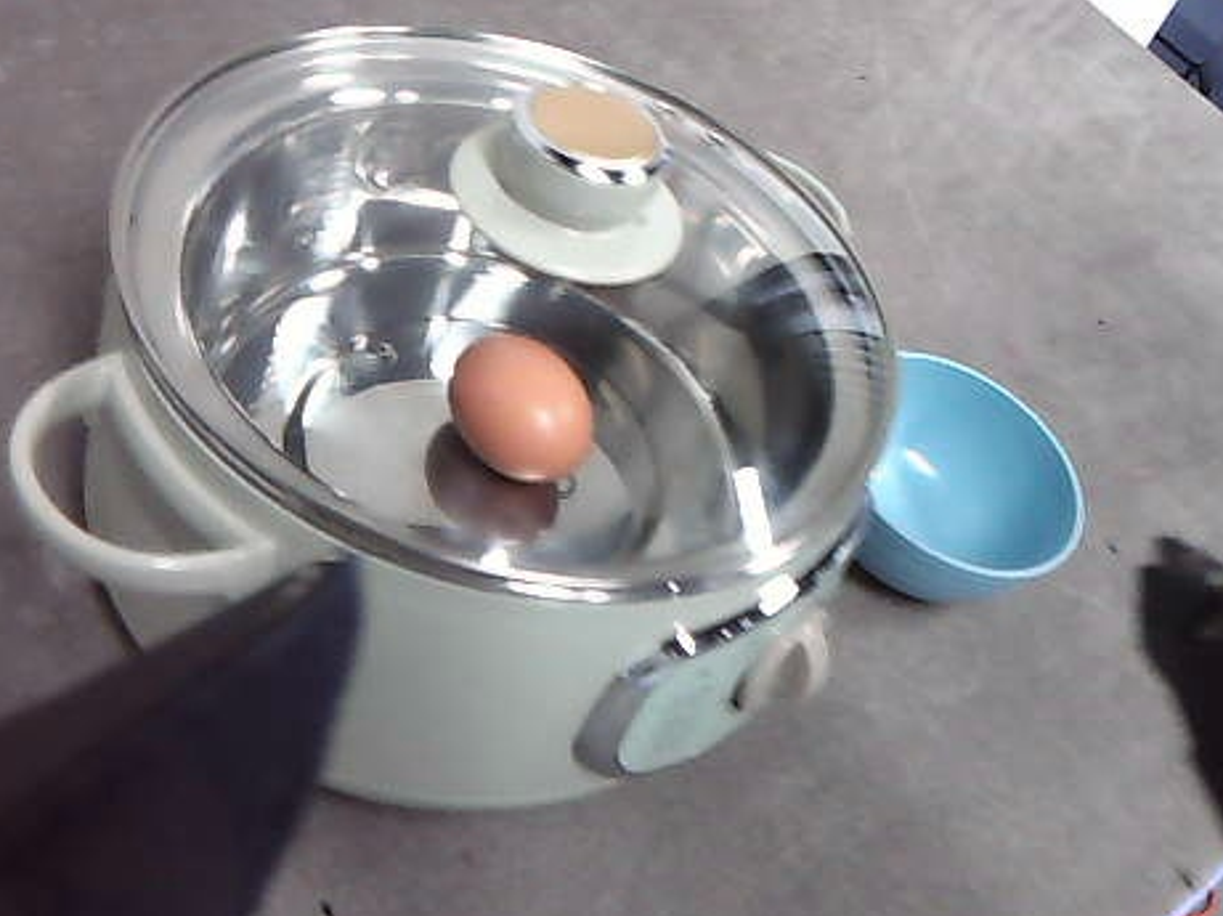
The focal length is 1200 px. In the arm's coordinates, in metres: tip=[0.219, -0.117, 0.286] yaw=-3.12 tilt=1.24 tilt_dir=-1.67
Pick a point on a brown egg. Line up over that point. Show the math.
Brown egg: pixel (523, 410)
Going straight down, the gripper lands: below the image
Gap right in the image: about -0.014 m
Gap up in the image: about 0.211 m
Image right, in the arm's axes = (cos(yaw), sin(yaw)) = (cos(-3.12), sin(-3.12)) = (-1.000, -0.022)
Image up, in the arm's axes = (-sin(yaw), cos(yaw)) = (0.022, -1.000)
Move = gap right * image right + gap up * image up = -0.014 * (-1.000, -0.022) + 0.211 * (0.022, -1.000) = (0.019, -0.211) m
Goal = tip + move = (0.219, -0.117) + (0.019, -0.211) = (0.238, -0.328) m
Length of the move = sqrt(0.019^2 + (-0.211)^2) = 0.212 m
Lined up to begin with (within 0.02 m)? 0.212 >= 0.02, so no
